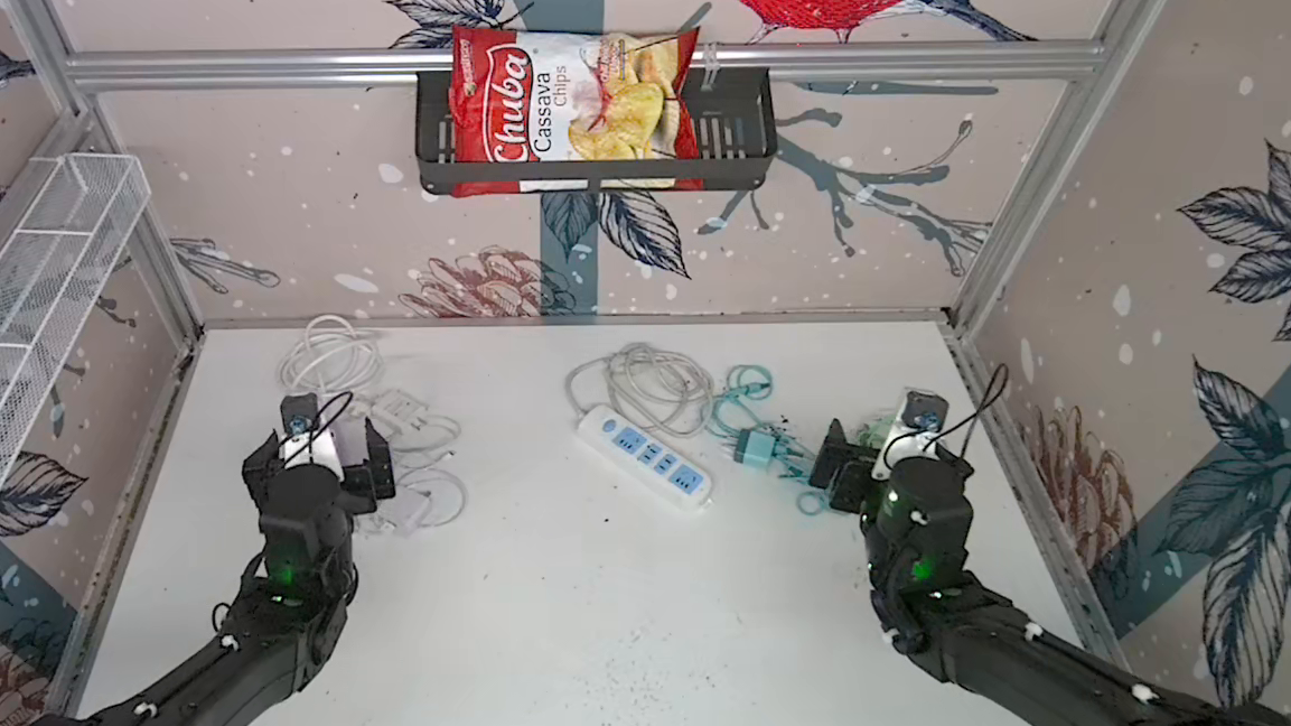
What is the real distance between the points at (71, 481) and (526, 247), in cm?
67.7
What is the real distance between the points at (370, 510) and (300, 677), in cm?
21.1
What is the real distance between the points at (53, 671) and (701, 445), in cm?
83.6
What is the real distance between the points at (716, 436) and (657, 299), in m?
0.266
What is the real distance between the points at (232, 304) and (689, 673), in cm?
86.5
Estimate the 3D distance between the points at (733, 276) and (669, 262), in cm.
10.5
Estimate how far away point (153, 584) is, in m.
0.961
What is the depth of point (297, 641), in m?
0.618
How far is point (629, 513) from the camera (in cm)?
104.1
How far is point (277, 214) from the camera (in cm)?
113.3
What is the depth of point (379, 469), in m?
0.810
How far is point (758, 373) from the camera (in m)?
1.182
